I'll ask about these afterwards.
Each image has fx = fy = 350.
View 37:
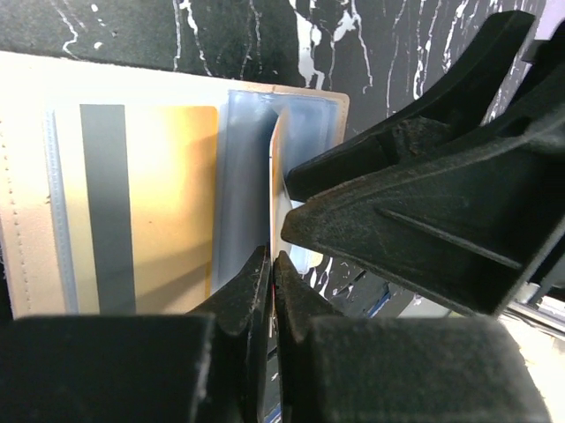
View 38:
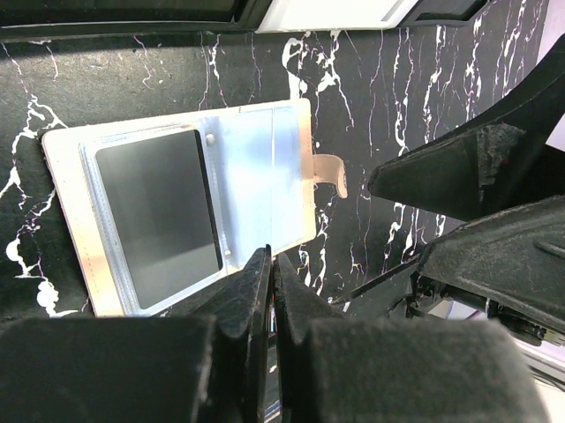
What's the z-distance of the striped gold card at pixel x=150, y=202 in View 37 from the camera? 119 millimetres
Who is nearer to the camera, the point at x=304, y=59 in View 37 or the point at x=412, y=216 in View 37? the point at x=412, y=216 in View 37
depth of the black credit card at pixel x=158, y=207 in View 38 175 millimetres
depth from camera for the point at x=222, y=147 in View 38 193 millimetres
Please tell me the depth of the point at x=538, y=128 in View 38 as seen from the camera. 163 millimetres
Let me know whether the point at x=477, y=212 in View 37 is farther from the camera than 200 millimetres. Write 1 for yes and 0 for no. 0
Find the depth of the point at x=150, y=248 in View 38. 176 millimetres
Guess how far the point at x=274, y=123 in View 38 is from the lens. 216 millimetres
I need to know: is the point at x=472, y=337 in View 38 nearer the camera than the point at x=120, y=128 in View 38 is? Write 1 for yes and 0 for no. 1
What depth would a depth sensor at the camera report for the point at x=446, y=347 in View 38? 32 millimetres
